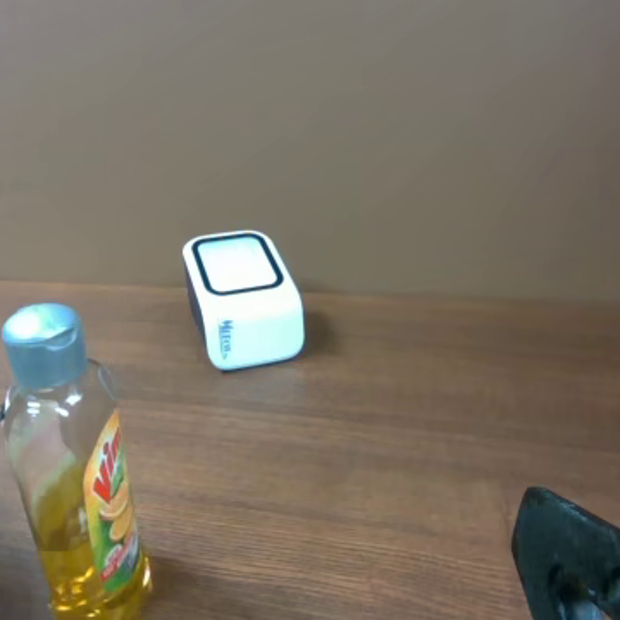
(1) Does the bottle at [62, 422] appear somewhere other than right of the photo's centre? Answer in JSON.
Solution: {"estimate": "yes"}
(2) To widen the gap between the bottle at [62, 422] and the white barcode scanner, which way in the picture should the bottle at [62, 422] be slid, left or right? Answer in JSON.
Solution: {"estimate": "left"}
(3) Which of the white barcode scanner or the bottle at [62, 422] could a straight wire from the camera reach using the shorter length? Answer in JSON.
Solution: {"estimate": "the bottle"}
